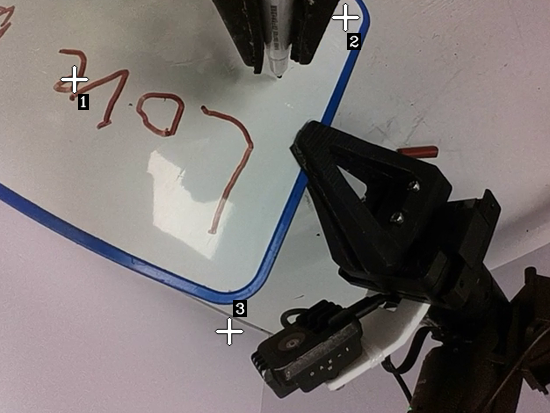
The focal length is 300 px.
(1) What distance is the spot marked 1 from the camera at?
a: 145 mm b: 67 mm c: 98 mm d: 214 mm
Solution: c
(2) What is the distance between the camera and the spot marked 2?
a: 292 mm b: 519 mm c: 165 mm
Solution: c
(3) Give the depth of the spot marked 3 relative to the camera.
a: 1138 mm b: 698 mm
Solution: b
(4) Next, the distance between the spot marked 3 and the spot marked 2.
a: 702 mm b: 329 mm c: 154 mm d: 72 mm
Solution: a
